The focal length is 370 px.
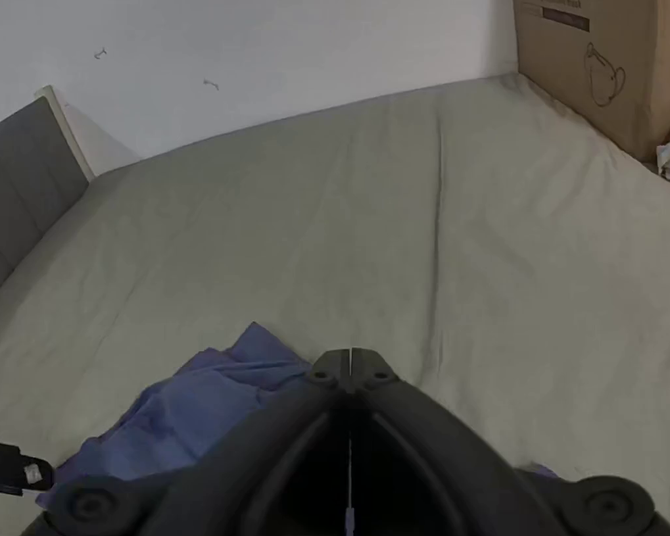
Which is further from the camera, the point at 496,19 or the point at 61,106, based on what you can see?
the point at 61,106

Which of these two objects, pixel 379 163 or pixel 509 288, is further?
pixel 379 163

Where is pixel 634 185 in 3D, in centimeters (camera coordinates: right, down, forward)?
(47.4, -10.8, 45.5)

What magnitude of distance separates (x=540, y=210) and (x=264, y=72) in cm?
84.8

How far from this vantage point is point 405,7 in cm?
82.7

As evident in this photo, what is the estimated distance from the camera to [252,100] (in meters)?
1.019

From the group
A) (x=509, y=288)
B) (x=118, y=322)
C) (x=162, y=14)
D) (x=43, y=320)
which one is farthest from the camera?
(x=162, y=14)

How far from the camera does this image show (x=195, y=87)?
0.987 meters

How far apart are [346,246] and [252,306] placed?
0.155m

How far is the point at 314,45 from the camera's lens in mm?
908

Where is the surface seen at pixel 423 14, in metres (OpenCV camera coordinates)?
(0.243, -0.685, 0.836)

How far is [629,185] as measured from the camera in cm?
45.9

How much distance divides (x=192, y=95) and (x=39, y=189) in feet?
1.901

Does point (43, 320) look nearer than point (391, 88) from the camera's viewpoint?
Yes

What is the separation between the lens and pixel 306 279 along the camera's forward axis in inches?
19.93

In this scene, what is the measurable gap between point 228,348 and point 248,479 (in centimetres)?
39.4

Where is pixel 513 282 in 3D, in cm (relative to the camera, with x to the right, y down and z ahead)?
(20.8, 2.3, 40.8)

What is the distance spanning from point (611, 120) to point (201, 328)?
2.625 ft

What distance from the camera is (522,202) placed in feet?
1.656

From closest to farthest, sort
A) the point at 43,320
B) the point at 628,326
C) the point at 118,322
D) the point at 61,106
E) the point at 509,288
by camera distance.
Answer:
the point at 628,326, the point at 509,288, the point at 118,322, the point at 43,320, the point at 61,106

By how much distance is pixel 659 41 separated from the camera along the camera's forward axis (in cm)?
35.0

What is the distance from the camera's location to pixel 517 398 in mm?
312

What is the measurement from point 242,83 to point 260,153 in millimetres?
287
